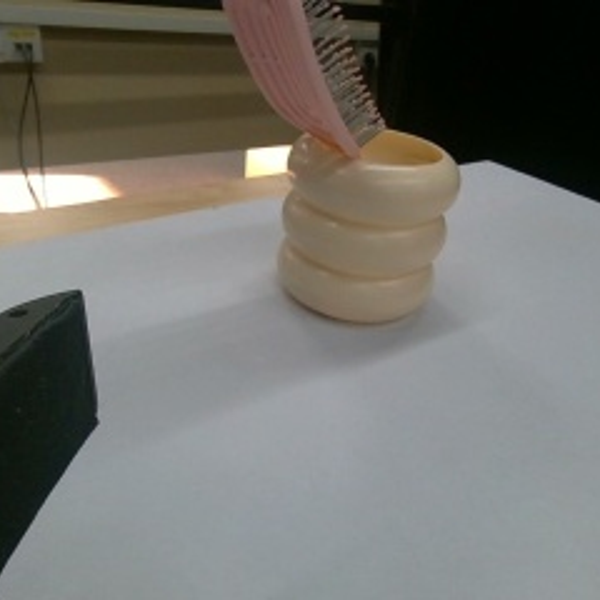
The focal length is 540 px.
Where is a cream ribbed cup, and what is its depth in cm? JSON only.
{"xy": [366, 203], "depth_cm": 29.3}
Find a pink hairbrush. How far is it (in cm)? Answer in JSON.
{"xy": [293, 41], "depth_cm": 23.5}
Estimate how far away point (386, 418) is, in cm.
27.2
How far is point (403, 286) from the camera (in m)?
0.331
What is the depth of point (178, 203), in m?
0.516
